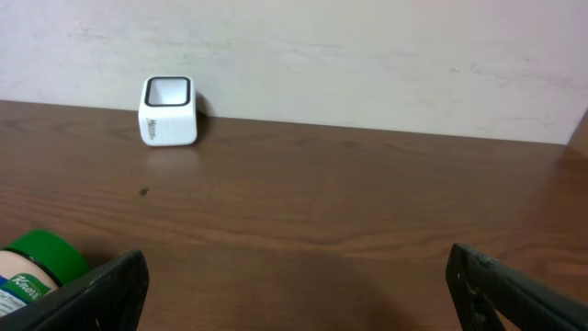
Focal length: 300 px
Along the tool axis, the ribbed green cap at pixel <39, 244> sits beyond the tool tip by 10.5 cm.
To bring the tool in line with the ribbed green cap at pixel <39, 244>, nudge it left.
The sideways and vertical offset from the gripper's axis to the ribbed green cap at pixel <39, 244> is 19.1 cm left and 7.6 cm down.
